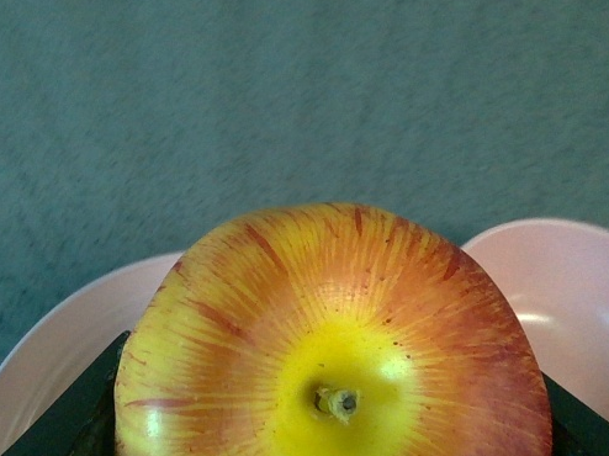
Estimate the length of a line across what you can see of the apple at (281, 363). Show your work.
Real size ~ 6.1 cm
Edge pixels: (120, 363), (536, 363)
Apparent size = 536 - 120 = 416 px
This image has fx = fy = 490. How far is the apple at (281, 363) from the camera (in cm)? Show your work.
Depth = focal length * real size / apparent size = 490 * 6.1 / 416 = 7.2 cm
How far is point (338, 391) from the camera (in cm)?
6.8
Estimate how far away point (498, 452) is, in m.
0.064
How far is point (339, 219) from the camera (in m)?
0.075
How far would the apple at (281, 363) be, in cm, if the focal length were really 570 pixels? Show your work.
Depth = focal length * real size / apparent size = 570 * 6.1 / 416 = 8.4 cm
